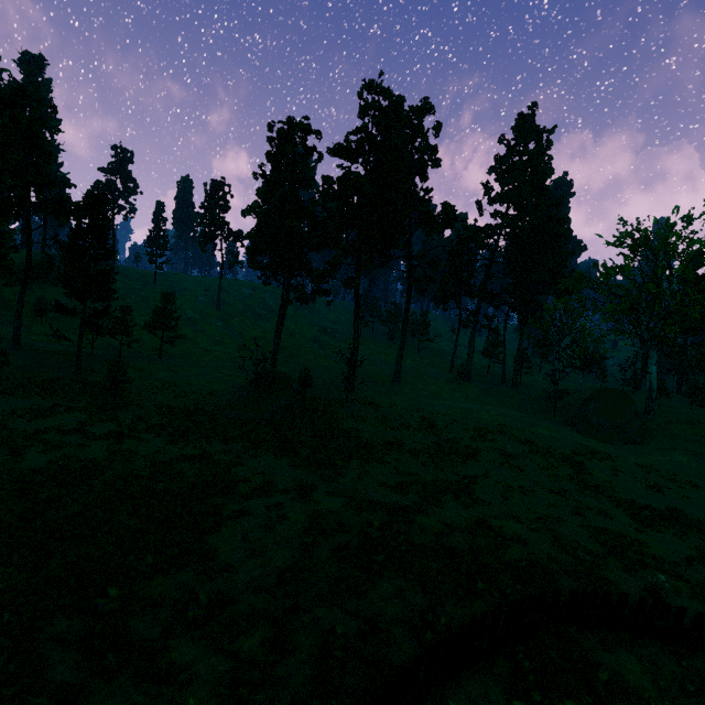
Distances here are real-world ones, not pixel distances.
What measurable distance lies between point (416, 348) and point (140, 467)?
203 feet

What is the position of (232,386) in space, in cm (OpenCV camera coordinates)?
(-1345, 378, 3966)

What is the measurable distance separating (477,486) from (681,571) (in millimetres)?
9331

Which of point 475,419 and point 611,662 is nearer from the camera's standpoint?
point 611,662

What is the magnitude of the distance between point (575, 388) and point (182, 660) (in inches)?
2637

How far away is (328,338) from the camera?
236 feet

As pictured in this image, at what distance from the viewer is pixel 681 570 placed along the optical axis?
15.9m

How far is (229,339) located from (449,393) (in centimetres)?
3695

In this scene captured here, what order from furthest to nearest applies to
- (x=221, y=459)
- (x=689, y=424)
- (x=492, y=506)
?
1. (x=689, y=424)
2. (x=221, y=459)
3. (x=492, y=506)

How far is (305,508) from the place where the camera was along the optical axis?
590 inches

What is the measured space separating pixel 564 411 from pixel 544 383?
22211mm

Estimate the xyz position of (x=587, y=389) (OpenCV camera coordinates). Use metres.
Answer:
(39.59, 6.21, 59.34)

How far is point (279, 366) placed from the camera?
50.4 metres

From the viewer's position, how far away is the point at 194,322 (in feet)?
205

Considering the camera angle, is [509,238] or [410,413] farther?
[509,238]

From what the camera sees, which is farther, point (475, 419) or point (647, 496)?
point (475, 419)

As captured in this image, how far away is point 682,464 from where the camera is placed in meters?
30.4

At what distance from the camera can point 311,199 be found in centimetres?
4009

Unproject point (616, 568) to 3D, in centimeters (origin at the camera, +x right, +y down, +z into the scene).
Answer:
(1078, 884, 1440)

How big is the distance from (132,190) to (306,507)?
76113 mm

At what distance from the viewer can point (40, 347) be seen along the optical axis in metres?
36.6

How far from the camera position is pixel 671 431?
3578 centimetres

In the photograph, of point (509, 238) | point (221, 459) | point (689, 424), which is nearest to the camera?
point (221, 459)
